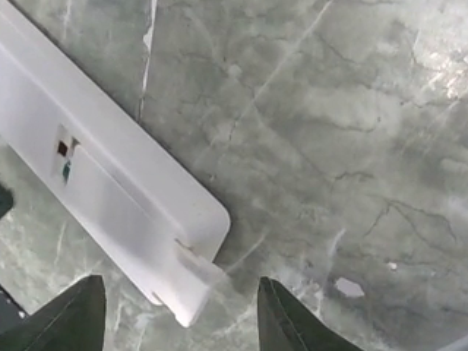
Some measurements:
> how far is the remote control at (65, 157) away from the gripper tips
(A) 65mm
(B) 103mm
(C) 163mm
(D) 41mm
(A) 65mm
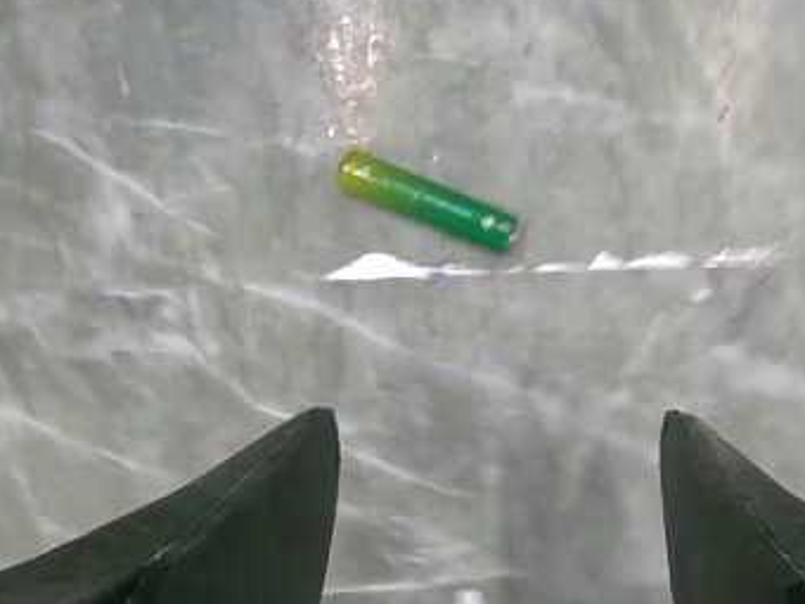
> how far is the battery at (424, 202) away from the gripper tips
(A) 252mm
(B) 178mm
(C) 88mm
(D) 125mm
(C) 88mm
